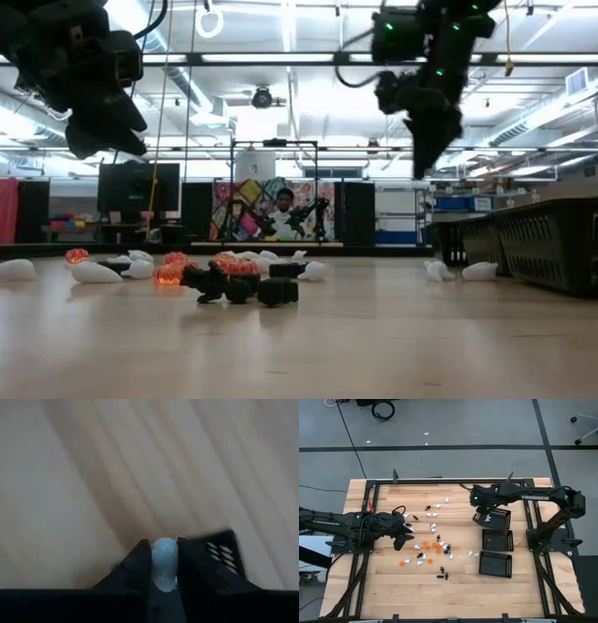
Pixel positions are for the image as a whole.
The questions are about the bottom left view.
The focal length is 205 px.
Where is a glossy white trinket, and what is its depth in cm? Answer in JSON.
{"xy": [163, 558], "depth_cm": 9.8}
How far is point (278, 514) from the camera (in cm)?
23.5
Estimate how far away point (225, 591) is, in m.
0.06
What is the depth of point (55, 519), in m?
0.22
